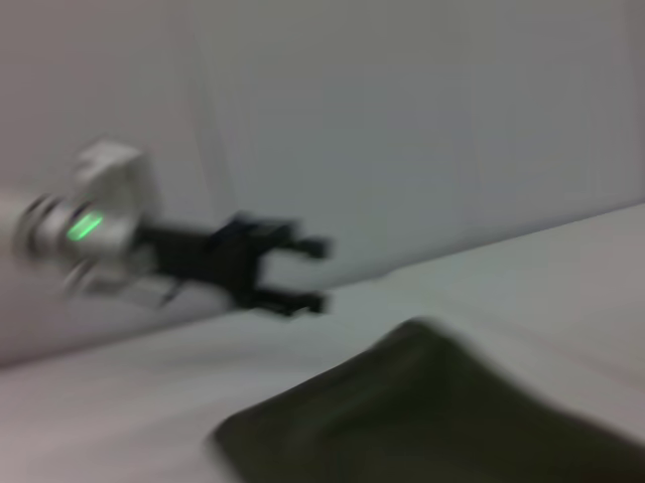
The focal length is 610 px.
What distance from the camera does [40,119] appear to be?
67.7 centimetres

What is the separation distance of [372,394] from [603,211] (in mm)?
692

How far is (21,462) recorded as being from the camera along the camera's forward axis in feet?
1.516

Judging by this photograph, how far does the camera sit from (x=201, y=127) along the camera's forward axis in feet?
2.447

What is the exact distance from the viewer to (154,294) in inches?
29.92

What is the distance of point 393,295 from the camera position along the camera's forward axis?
2.449 feet

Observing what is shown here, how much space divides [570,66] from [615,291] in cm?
41.3

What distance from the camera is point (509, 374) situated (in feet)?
1.697

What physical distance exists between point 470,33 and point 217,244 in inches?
21.96

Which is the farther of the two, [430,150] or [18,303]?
[430,150]

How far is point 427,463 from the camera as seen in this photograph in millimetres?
402

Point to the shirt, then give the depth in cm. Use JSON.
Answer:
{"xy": [433, 413], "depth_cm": 46.1}

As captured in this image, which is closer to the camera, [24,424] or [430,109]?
[24,424]

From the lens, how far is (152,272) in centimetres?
51.1

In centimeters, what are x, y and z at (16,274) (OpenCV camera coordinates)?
(-35.4, 3.6, 70.2)

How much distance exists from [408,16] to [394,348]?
479 mm

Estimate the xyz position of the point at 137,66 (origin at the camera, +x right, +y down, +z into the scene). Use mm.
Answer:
(-218, -202, 706)
